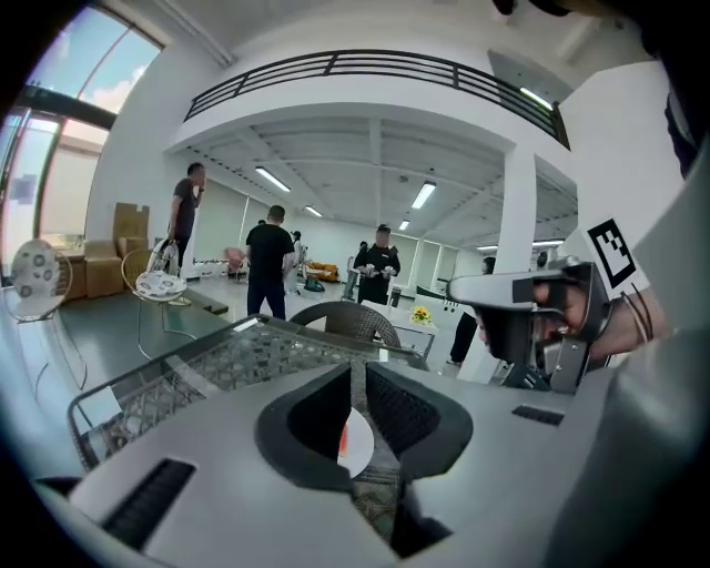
Depth estimate for the spot at pixel [291, 170], please.
(A) 4.7 metres
(B) 7.8 metres
(C) 13.0 metres
(D) 2.9 metres
D
What's the camera's distance to the spot at pixel [315, 294]?
(A) 6.2 metres
(B) 4.0 metres
B
How far does the camera sit from the spot at pixel [275, 312]?
(A) 0.9 metres
(B) 0.5 metres
(C) 1.7 metres
C
what is distance between the spot at pixel [330, 149] and the spot at pixel [315, 294]
(A) 8.2 metres
(B) 3.0 metres
(C) 1.9 metres
(D) 5.0 metres
B
Depth estimate for the spot at pixel [425, 184], please.
(A) 2.2 metres
(B) 4.2 metres
A
